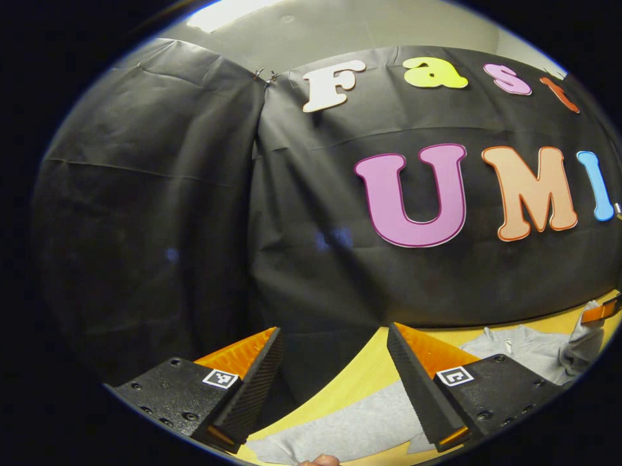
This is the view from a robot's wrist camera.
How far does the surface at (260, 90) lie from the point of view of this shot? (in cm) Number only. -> 74
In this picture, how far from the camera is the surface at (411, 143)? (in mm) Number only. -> 513
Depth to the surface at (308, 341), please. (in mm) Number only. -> 662
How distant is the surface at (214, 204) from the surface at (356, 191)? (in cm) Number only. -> 43
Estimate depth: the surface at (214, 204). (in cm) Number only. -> 56
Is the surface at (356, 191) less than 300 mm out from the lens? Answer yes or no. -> No.
